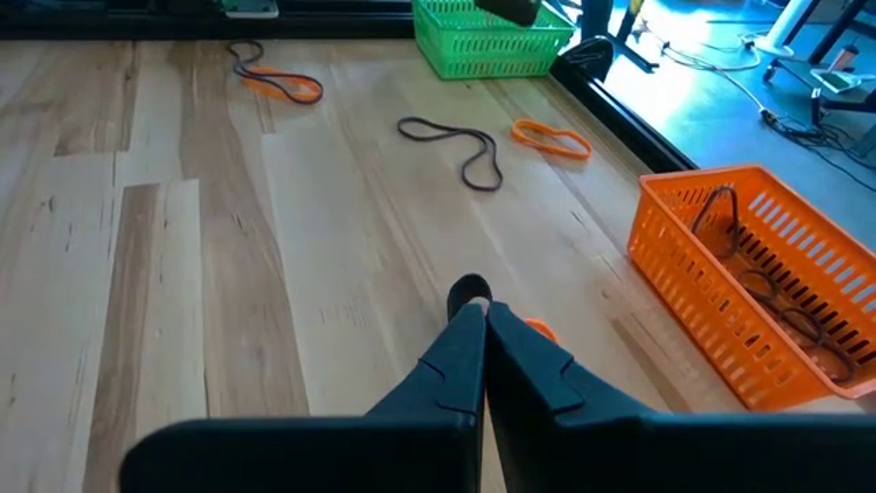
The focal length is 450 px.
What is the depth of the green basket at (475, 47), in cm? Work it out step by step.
Physical span ≈ 15.9 cm
Edge pixels: (416, 39), (568, 39)
Apparent span = 568 - 416 = 152 px
Distance = focal length · physical span / apparent span = 450 · 15.9 / 152 = 47.1 cm
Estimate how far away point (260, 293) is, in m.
0.247
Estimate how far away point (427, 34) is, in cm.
45.2
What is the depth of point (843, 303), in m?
0.271
